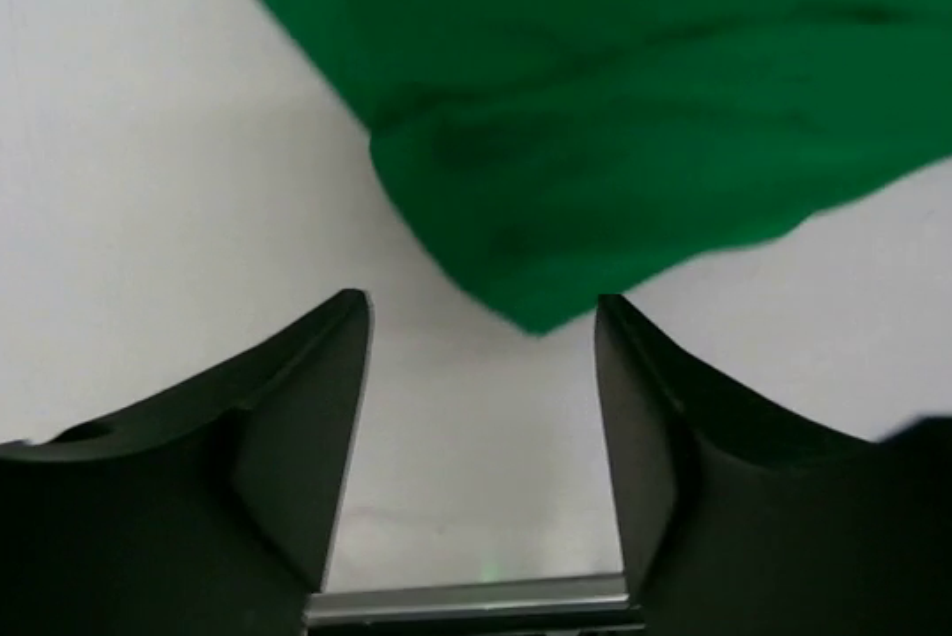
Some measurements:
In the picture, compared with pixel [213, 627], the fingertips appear higher.
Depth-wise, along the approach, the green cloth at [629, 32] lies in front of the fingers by 8.4 cm.
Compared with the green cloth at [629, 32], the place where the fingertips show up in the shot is lower.
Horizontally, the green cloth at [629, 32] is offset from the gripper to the right.
